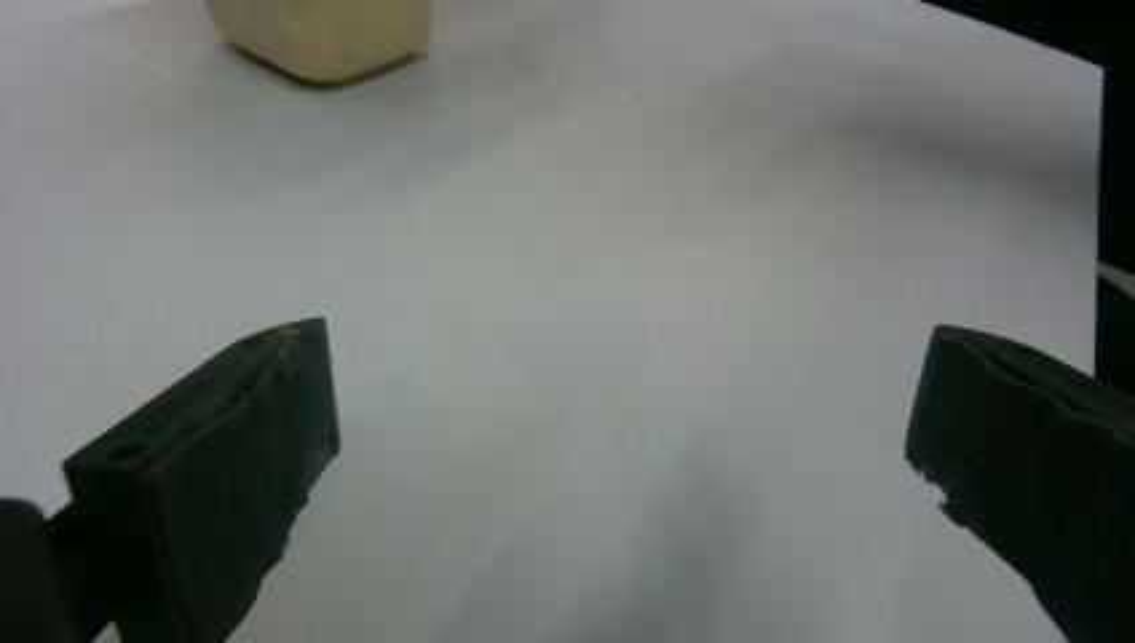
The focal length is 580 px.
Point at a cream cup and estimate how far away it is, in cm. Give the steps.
Location: (327, 33)
Endpoints: (234, 42), (426, 42)
Size in the image = 426 − 234 = 192 px
Actual size ≈ 8.6 cm
Depth = focal length × actual size ÷ size in the image = 580 × 8.6 ÷ 192 = 26.0 cm
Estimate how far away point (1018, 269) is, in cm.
25.0
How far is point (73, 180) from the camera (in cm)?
19.8
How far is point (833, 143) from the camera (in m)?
0.302
